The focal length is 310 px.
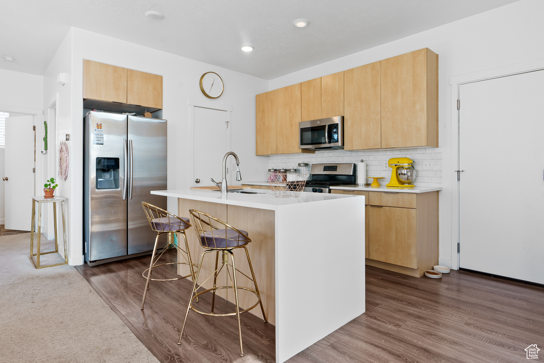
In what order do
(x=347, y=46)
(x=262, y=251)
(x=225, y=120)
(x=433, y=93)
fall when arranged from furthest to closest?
(x=225, y=120)
(x=347, y=46)
(x=433, y=93)
(x=262, y=251)

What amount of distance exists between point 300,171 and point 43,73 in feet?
14.8

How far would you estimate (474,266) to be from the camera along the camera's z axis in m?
3.28

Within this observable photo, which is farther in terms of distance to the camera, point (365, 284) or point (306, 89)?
point (306, 89)

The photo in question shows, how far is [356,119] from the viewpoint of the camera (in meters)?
3.95

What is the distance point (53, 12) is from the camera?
3197 millimetres

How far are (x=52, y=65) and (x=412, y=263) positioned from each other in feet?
17.6

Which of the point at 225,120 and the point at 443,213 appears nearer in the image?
the point at 443,213

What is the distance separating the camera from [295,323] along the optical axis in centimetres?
182

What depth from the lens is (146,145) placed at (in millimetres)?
3885

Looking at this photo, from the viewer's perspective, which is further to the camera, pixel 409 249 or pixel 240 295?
pixel 409 249

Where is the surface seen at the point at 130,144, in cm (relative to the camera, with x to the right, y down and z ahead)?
(-170, -45, 374)

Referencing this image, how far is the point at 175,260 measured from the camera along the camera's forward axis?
375 cm

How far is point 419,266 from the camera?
10.4 ft

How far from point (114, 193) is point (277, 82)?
3291 mm

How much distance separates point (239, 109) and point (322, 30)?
6.70 ft

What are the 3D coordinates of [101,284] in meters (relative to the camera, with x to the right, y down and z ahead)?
(-1.63, 0.99, 2.98)

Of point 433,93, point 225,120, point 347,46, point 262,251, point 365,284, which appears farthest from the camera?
point 225,120

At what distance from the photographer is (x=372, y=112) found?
3771mm

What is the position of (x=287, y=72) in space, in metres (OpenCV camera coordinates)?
(0.25, -1.82, 5.19)

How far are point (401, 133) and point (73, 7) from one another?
3.64 meters

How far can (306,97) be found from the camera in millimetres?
4598

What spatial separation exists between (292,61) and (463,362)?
4144 millimetres
